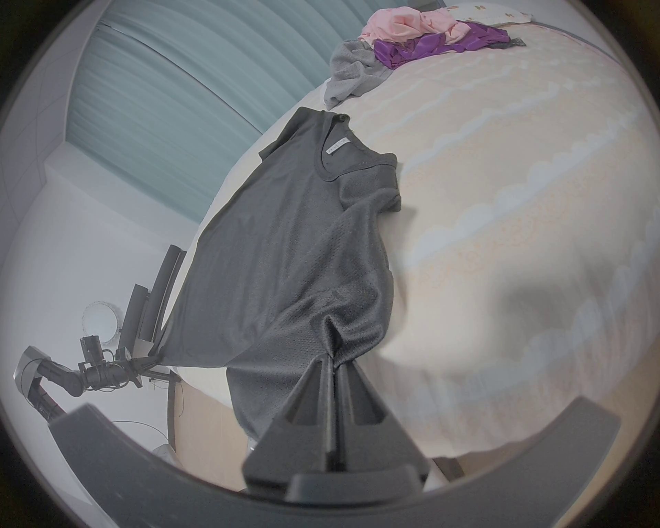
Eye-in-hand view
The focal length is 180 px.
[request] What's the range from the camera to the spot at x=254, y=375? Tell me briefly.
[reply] Its depth is about 12.6 cm.
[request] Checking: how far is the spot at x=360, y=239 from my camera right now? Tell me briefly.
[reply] Maybe 10.6 cm.
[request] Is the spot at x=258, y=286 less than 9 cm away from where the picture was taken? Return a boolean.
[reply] False
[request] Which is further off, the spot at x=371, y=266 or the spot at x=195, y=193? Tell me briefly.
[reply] That would be the spot at x=195, y=193.
